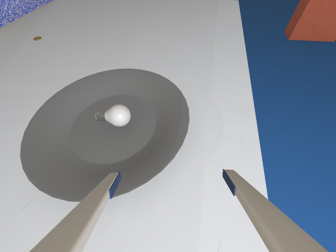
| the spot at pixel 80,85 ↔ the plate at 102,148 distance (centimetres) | 13.4 |
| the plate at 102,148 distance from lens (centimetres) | 21.4 |
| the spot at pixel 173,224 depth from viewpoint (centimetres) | 16.0 |
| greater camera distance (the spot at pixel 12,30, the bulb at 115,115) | spot at pixel 12,30 |
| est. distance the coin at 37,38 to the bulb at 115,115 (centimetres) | 43.8 |
